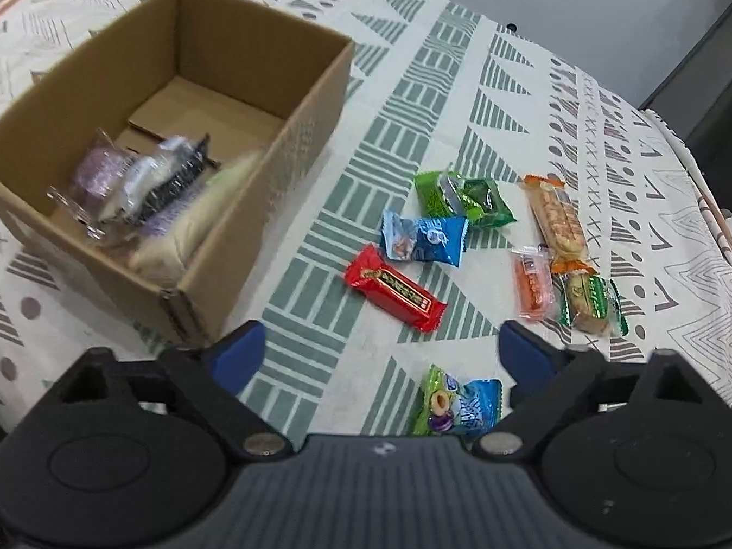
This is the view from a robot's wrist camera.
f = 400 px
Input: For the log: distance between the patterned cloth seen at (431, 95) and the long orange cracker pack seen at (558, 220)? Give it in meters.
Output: Approximately 0.181 meters.
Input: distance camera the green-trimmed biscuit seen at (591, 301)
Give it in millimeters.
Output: It's about 299 millimeters away.
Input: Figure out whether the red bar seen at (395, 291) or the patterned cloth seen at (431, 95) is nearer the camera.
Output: The red bar is nearer.
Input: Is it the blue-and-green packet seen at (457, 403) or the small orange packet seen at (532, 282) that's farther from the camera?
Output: The farther one is the small orange packet.
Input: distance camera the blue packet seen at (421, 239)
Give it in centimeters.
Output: It's about 26.5 centimeters away.
